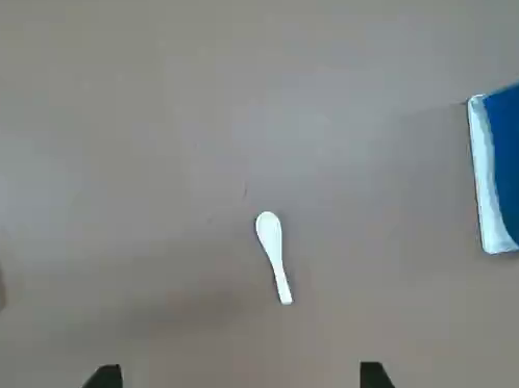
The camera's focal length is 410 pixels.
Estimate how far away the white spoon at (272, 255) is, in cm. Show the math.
Actual size ~ 14.3 cm
Edges: (265, 211), (280, 302)
Apparent size = sqrt((280 - 265)**2 + (302 - 211)**2) = 92 px
Depth = focal length * actual size / apparent size = 410 * 14.3 / 92 = 63.7 cm
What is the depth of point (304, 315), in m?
0.630
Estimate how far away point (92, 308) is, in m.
0.625
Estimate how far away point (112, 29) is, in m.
0.577
